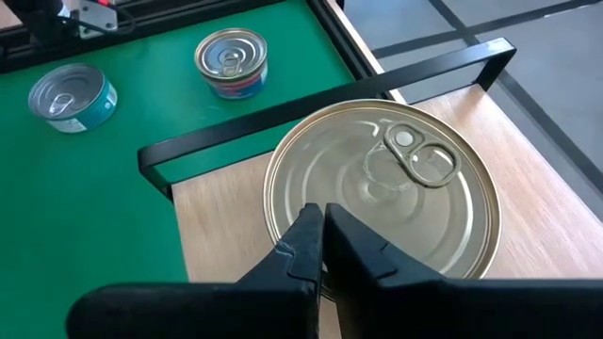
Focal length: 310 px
The can at (72,100) has a depth from the camera of 352mm.
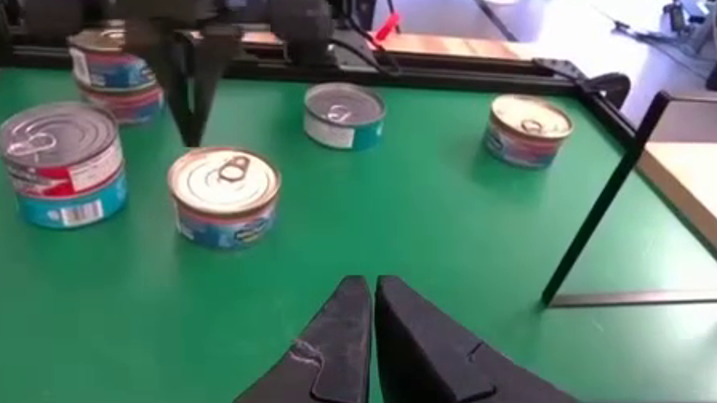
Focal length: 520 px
The blue-and-red-labelled can at (528,131) has a depth from the camera of 524mm.
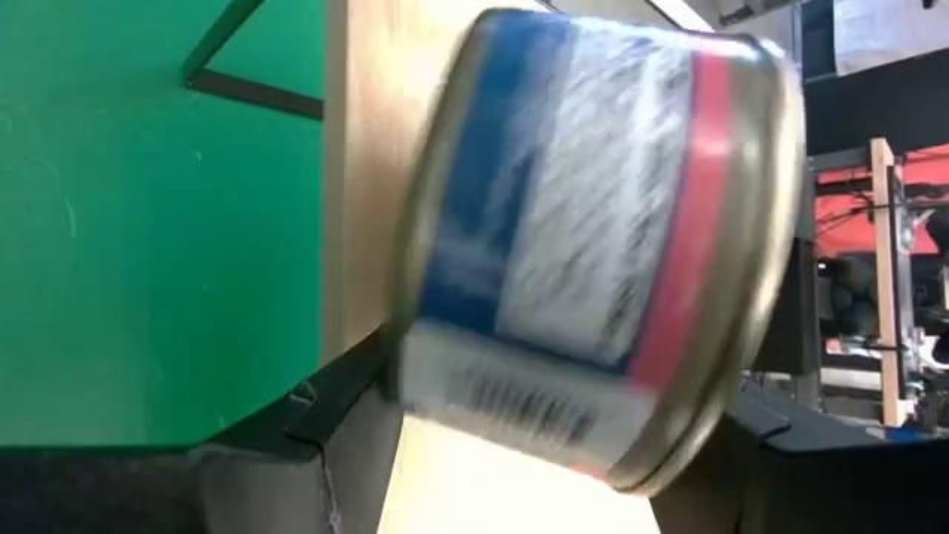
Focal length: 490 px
The blue-and-red-labelled can has a depth from the camera of 62mm.
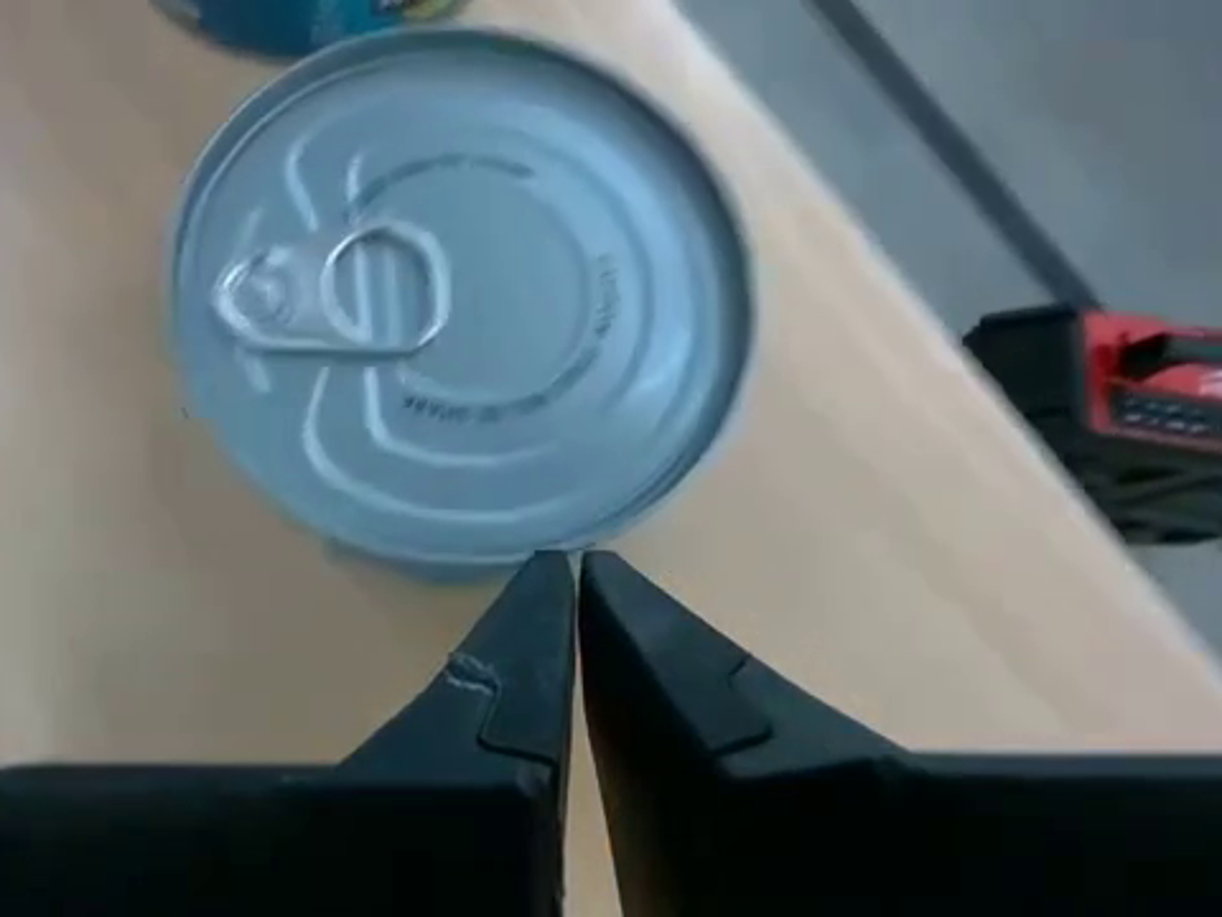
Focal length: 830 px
The silver pull-tab tin at (278,306) has a depth from the camera of 136mm.
